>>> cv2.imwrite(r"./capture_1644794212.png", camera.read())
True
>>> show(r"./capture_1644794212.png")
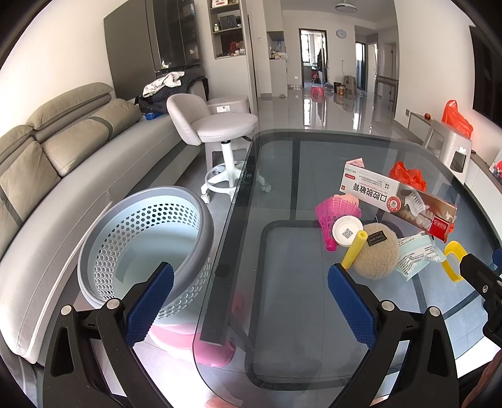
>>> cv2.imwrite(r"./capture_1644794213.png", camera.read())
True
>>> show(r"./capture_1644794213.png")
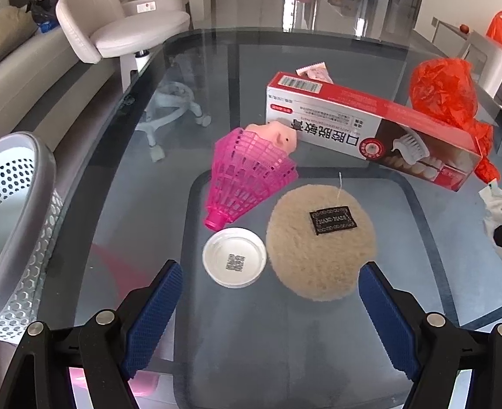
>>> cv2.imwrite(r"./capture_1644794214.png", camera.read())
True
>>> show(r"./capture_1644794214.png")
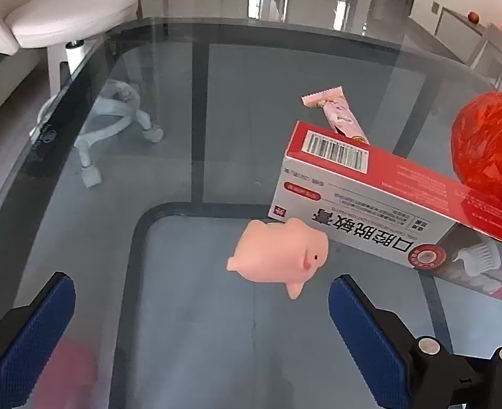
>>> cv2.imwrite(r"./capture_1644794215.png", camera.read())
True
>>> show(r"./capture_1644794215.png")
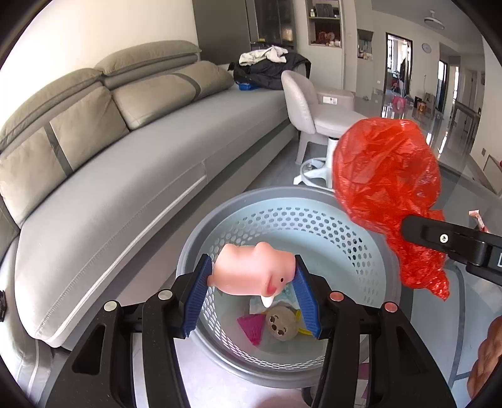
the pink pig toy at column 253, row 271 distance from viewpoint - 0.096m
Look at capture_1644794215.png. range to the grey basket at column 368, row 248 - 0.225m
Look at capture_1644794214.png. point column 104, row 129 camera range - 0.252m
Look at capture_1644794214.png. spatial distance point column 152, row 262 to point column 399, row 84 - 0.410m
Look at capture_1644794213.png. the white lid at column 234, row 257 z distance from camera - 0.174m
